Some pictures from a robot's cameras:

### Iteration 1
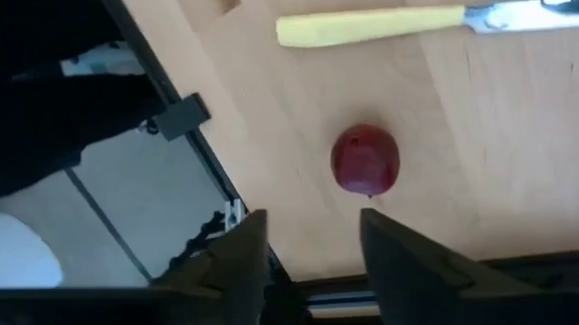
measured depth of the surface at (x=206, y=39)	24 cm
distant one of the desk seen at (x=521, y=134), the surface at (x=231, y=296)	the desk seen at (x=521, y=134)
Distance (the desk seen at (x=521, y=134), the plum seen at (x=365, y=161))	9 cm
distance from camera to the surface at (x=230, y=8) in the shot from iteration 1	22 cm

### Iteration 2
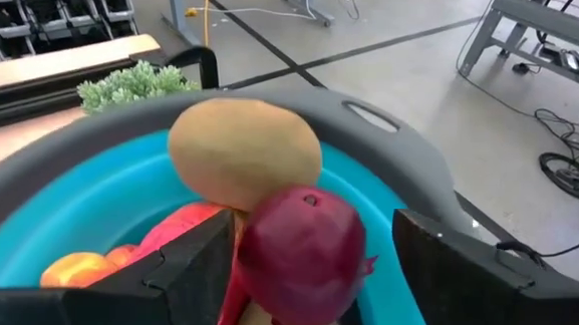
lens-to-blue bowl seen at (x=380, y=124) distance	17 cm
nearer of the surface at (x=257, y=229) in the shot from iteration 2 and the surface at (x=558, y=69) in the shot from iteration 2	the surface at (x=257, y=229) in the shot from iteration 2
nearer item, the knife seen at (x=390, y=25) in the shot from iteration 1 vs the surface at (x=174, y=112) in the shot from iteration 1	the knife seen at (x=390, y=25) in the shot from iteration 1

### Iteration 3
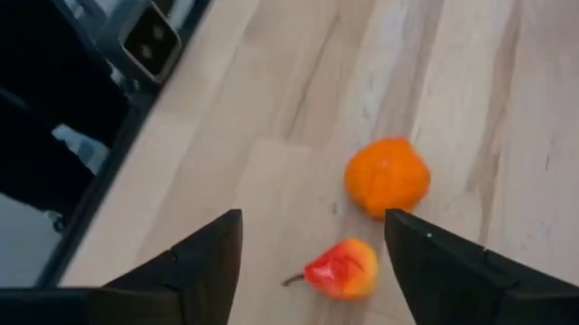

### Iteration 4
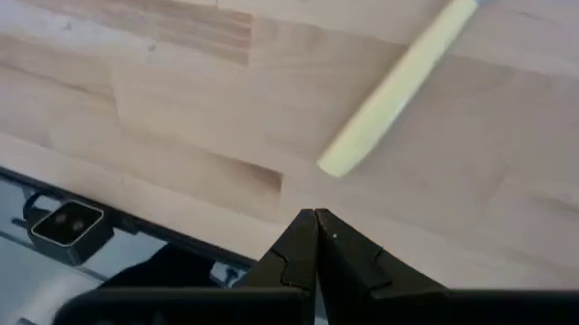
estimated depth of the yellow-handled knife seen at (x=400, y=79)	16 cm
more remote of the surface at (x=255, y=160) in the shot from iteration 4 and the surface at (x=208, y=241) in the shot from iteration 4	the surface at (x=208, y=241) in the shot from iteration 4
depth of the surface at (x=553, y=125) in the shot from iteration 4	15 cm
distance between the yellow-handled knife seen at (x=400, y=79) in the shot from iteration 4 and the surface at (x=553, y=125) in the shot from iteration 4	7 cm
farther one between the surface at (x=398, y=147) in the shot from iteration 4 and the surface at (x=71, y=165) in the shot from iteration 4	the surface at (x=71, y=165) in the shot from iteration 4
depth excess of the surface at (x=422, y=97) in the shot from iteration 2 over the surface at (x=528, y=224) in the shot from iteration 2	65 cm
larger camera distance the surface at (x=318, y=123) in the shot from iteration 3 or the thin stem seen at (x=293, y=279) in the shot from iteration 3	the surface at (x=318, y=123) in the shot from iteration 3
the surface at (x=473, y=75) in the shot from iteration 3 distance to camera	20 cm
